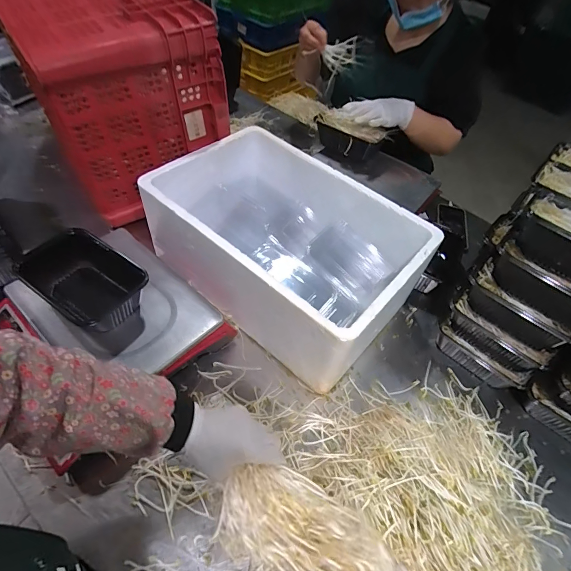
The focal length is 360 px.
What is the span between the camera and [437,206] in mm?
1015

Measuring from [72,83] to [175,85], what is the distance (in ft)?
0.624

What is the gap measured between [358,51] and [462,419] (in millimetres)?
809

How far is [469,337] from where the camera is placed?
2.147 ft

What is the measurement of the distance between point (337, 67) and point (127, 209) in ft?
1.939

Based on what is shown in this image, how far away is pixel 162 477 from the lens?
0.537 meters

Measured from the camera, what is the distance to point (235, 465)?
417 millimetres

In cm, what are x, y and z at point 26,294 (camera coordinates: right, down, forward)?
(-42.7, 1.4, 60.0)

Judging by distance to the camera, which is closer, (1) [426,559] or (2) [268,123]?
(1) [426,559]

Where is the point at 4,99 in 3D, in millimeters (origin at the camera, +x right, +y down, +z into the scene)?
(-834, -552, 1083)

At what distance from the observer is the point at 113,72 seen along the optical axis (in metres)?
0.631

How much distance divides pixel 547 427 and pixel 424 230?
0.416 metres

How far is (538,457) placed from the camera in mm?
618

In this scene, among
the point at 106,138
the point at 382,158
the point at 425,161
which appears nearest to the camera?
the point at 106,138

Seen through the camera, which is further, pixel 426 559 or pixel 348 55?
pixel 348 55

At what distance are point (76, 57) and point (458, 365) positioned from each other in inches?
34.30

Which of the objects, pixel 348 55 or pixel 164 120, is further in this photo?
pixel 348 55

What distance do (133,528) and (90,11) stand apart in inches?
34.38

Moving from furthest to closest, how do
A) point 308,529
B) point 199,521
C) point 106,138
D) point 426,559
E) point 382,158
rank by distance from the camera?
point 382,158 > point 106,138 > point 199,521 > point 426,559 > point 308,529

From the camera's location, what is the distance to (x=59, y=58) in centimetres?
59.7

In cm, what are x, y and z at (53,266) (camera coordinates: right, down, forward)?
(-38.0, -3.1, 59.8)

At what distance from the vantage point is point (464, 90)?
1116 millimetres

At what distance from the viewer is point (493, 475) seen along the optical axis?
0.581 m
